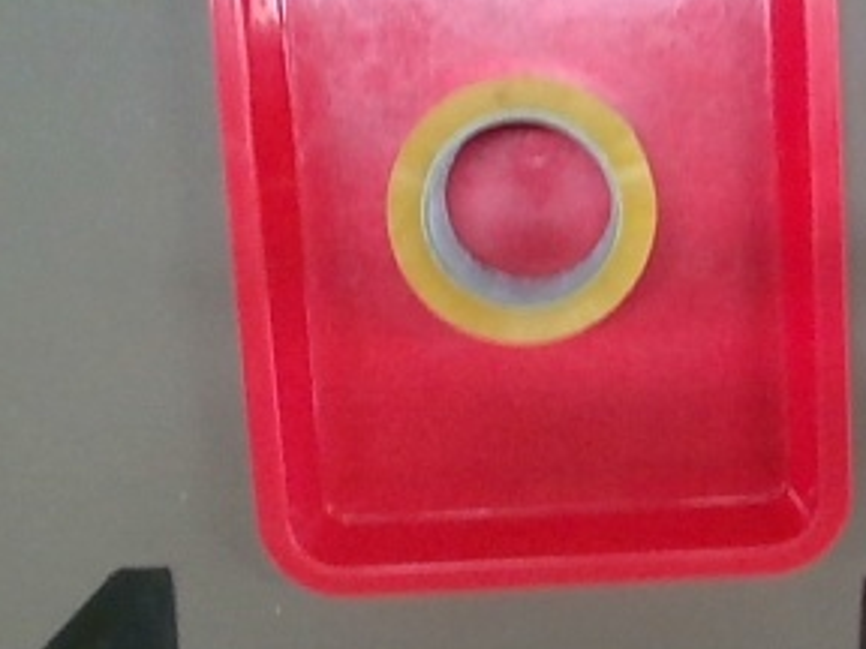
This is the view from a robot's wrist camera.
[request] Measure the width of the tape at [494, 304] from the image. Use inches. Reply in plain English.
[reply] The width of the tape at [494, 304] is 4.4 in.
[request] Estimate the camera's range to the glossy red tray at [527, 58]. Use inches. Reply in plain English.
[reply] In this image, the depth of the glossy red tray at [527, 58] is roughly 20.6 in.
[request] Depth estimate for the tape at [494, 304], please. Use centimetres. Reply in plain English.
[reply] Measured from the camera, the tape at [494, 304] is 48.6 cm away.
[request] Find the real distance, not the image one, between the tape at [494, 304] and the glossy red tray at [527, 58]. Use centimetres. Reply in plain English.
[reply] The distance from the tape at [494, 304] to the glossy red tray at [527, 58] is 11.4 cm.
